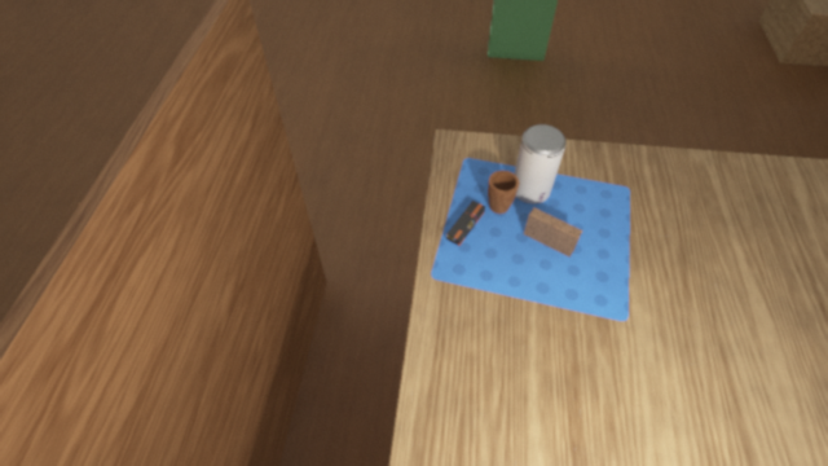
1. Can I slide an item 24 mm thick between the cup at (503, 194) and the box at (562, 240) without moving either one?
Yes.
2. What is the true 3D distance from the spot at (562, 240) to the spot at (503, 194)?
112 mm.
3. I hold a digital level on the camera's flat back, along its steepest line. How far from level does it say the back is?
37 degrees.
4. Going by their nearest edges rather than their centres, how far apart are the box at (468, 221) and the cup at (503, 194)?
9 mm.
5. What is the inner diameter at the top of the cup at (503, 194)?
39 mm.
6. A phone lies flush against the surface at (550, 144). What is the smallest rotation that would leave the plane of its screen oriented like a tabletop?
2 degrees.
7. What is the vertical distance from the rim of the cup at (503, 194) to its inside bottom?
59 mm.
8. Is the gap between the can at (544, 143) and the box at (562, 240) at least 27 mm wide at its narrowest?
Yes.
